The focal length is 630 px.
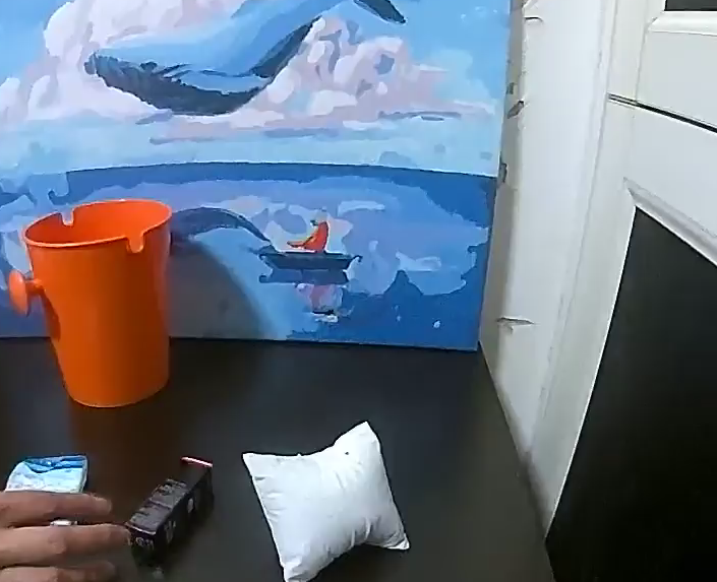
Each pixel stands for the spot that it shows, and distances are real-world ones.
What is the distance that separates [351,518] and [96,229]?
1.114 ft

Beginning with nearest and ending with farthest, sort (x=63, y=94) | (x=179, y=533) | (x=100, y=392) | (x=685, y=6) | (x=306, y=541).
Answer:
(x=306, y=541) → (x=179, y=533) → (x=685, y=6) → (x=100, y=392) → (x=63, y=94)

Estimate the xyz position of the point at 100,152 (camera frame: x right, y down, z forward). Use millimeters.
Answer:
(-230, -136, 533)

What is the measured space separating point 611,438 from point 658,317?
123 millimetres

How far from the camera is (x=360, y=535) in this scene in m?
0.328

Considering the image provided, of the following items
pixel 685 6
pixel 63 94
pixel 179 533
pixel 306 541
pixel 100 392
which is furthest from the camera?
pixel 63 94

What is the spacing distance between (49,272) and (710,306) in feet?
1.473

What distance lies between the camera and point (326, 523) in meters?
0.320

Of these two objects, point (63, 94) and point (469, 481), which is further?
point (63, 94)

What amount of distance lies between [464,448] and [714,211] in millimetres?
248

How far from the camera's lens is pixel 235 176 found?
543 millimetres

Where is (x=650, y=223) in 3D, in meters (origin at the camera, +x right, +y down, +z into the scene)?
(0.222, -0.061, 0.450)

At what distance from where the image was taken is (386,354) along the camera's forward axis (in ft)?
1.897

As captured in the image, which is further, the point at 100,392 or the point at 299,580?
the point at 100,392

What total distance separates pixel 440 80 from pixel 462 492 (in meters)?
0.337

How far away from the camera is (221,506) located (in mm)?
377

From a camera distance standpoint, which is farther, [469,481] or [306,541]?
[469,481]

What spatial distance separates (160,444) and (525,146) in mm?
410

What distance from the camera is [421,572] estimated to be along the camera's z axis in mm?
335

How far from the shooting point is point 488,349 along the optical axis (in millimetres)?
644

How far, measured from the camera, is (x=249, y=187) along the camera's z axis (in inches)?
21.51

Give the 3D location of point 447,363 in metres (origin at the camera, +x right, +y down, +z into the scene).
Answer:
(0.082, 0.065, 0.575)

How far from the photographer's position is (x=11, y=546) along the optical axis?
9.97 inches
